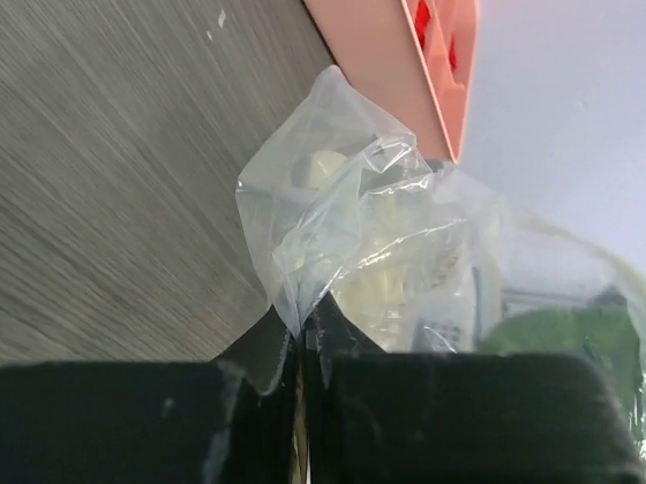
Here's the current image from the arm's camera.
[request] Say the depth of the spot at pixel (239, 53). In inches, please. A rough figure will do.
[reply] 12in
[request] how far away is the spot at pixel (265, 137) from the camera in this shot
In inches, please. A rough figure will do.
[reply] 13in
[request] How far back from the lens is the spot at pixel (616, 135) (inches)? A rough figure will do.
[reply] 26in
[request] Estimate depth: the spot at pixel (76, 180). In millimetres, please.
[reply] 198mm
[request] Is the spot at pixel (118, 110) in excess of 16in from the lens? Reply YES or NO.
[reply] NO
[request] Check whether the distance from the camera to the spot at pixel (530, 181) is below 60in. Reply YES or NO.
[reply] YES
